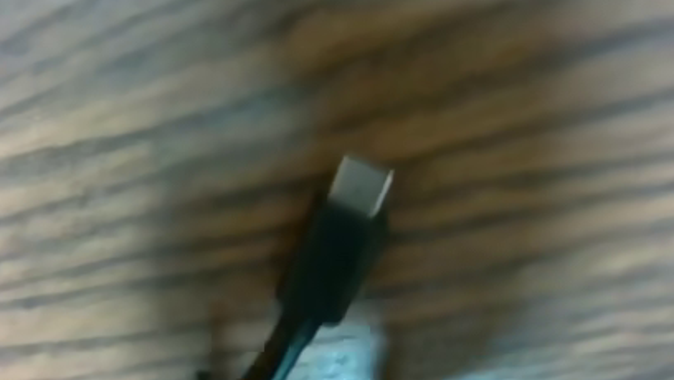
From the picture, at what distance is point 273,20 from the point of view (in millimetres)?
80

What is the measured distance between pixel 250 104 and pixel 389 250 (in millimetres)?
33

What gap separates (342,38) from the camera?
0.264 ft

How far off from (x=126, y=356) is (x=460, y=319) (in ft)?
0.21

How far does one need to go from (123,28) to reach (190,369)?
0.201ft

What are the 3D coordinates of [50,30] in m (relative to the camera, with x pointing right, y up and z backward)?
(-0.044, 0.025, -0.082)

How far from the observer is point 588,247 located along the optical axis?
88mm

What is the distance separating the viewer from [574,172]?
0.277ft

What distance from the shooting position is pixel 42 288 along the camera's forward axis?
0.313ft

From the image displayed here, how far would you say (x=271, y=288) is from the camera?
93mm

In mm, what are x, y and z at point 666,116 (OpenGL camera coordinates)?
(48, 11, -81)

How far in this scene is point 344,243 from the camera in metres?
0.09

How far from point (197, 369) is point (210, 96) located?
5.1 cm

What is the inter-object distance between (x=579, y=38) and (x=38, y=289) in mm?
100

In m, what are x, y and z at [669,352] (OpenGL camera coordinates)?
(0.057, -0.028, -0.093)

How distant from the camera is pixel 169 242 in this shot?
9.1 cm

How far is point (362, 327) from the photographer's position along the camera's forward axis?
94 millimetres
